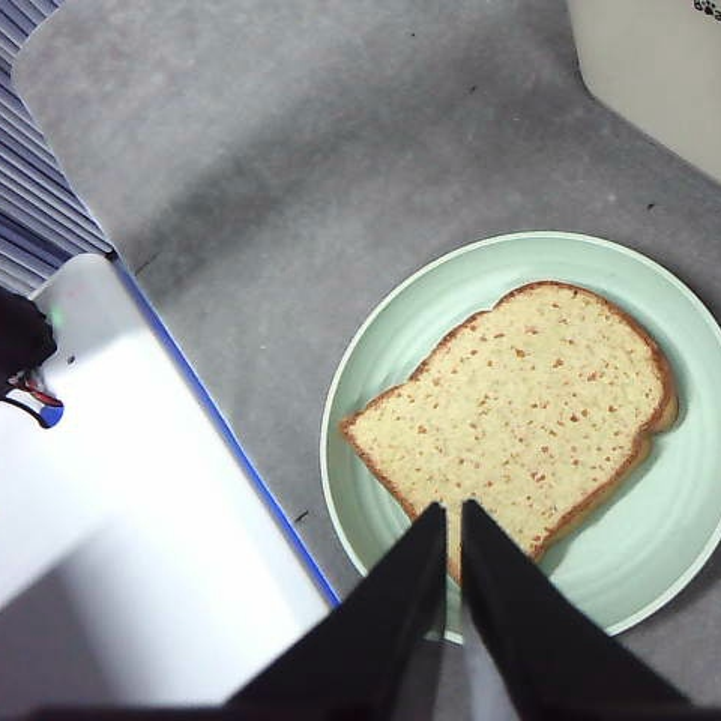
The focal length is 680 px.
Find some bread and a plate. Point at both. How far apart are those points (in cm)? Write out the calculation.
Bread: pixel (533, 406), depth ≈ 32.1 cm
Plate: pixel (634, 555), depth ≈ 29.9 cm
Gap across the image ≈ 7.6 cm
Depth gap = 32.1 − 29.9 = 2.2 cm
Total distance = √(gap across the image² + depth gap²) = √(7.6² + 2.2²) = 7.9 cm
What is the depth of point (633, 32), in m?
0.30
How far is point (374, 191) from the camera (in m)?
0.43
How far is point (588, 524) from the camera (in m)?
0.31
